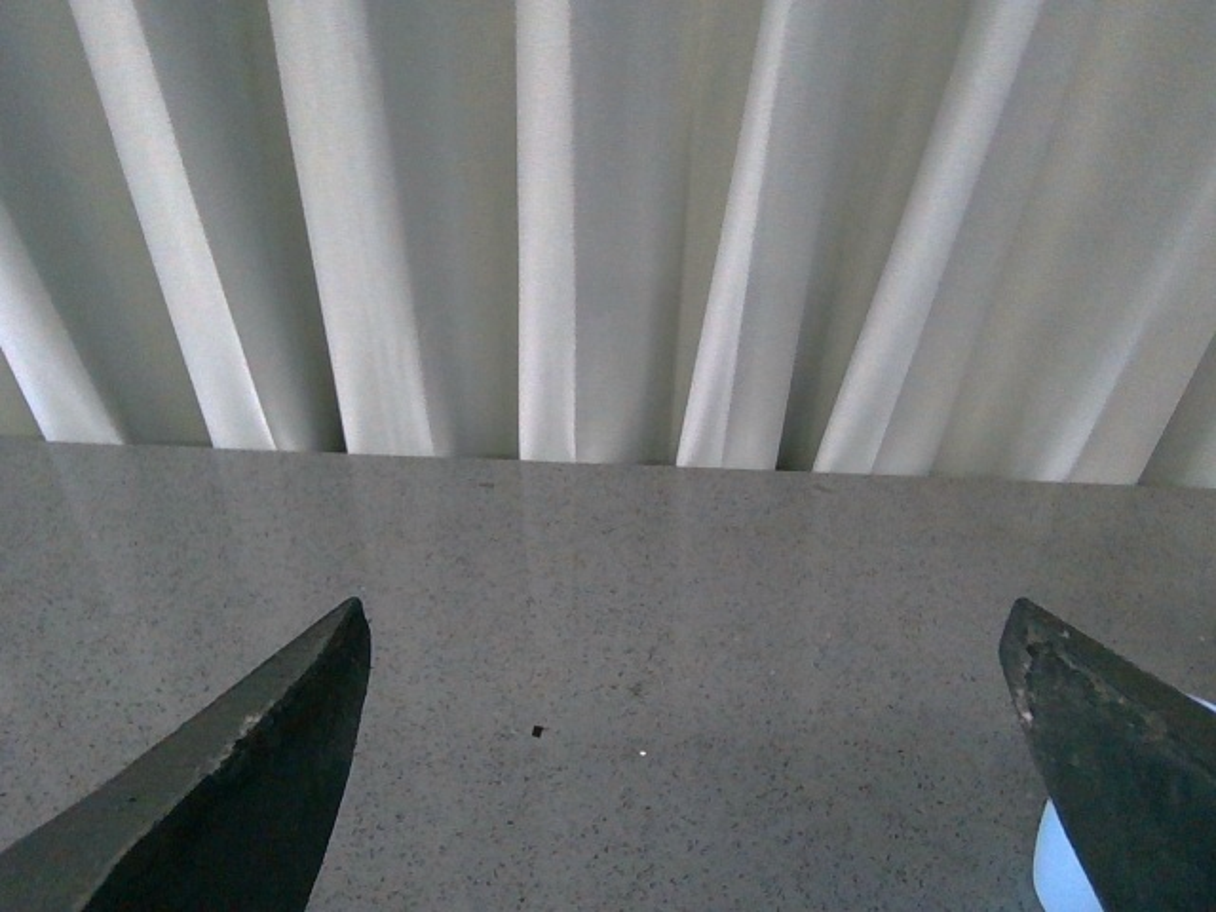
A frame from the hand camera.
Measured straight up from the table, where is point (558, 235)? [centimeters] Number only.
20.1
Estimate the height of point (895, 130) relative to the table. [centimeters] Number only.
26.9
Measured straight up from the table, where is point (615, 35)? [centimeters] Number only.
32.3
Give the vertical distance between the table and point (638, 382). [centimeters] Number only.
6.8
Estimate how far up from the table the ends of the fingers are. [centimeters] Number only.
27.1
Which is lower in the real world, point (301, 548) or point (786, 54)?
point (301, 548)
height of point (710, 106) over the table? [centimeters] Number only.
28.0
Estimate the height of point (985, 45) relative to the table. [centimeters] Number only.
32.7
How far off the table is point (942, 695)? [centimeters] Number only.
0.0
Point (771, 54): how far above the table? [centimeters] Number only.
31.7
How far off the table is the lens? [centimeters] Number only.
34.3
